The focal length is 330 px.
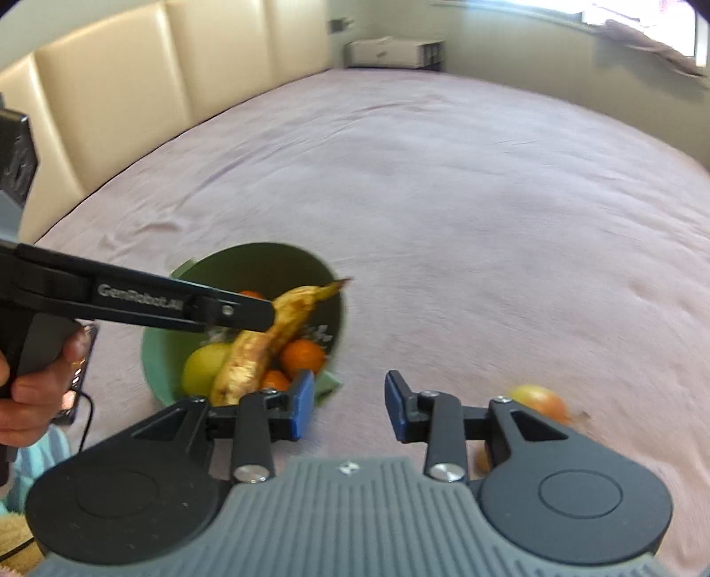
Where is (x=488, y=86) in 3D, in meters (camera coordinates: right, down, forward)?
(0.560, -0.865, 1.071)

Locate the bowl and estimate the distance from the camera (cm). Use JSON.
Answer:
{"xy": [249, 258], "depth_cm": 34.4}

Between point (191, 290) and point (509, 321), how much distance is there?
31.9cm

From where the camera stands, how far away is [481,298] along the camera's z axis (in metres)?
0.359

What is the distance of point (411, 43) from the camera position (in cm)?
142.6

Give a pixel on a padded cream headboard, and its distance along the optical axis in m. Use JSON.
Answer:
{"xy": [111, 98], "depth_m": 0.662}

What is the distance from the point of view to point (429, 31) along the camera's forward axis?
5.176 ft

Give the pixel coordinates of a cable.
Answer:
(90, 417)

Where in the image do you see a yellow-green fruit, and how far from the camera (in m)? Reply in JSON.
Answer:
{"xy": [205, 369], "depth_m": 0.270}

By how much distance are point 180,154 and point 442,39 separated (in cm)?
181.2

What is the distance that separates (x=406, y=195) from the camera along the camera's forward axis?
1.704 ft

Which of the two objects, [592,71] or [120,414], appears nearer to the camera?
[120,414]

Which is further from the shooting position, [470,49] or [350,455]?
[470,49]

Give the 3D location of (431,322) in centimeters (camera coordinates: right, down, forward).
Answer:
(8.5, 2.5, 34.5)

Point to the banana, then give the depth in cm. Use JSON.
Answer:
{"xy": [266, 342], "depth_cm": 26.9}

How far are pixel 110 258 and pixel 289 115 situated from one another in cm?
69.4

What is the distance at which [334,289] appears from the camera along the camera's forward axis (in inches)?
11.12

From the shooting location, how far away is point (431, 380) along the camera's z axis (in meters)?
0.301

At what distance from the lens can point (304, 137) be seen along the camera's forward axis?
2.443 feet

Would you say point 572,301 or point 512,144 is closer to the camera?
point 572,301

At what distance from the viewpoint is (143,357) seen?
25.2 centimetres

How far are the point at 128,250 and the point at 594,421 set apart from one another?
718mm
